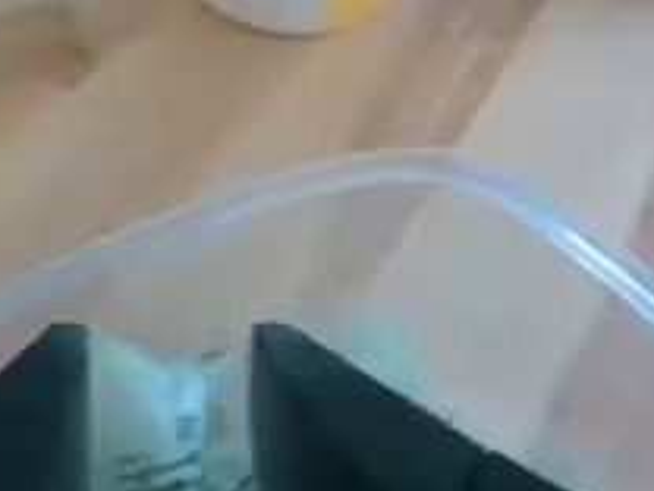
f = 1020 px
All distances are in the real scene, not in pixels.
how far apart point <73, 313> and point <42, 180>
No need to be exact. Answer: About 4cm.
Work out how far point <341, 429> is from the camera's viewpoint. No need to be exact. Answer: About 9cm.
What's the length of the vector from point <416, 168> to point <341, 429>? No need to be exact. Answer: About 18cm.
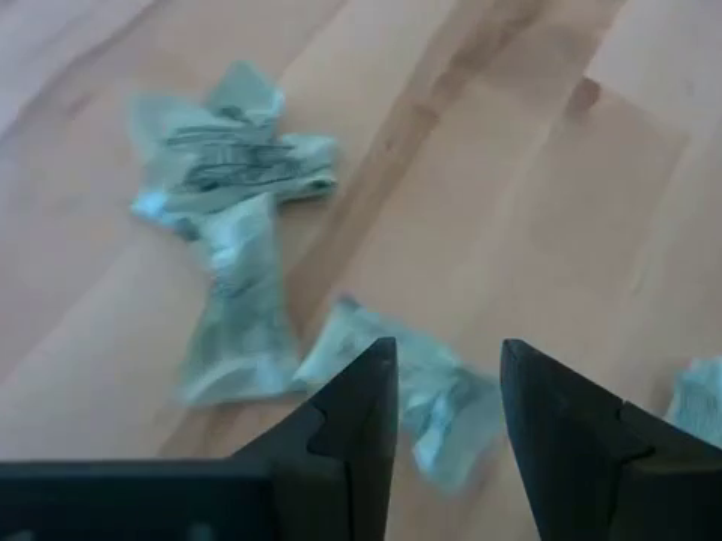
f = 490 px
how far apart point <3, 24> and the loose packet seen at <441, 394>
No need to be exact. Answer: About 18cm.
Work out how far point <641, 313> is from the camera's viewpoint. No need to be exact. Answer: About 14cm.
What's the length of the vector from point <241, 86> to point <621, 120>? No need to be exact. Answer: About 13cm.
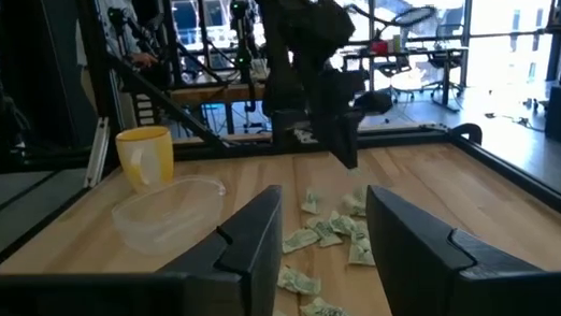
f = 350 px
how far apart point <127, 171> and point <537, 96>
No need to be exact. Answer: About 447cm.
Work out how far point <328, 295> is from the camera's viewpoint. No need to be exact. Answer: About 35cm.
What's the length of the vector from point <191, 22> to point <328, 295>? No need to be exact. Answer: About 378cm.
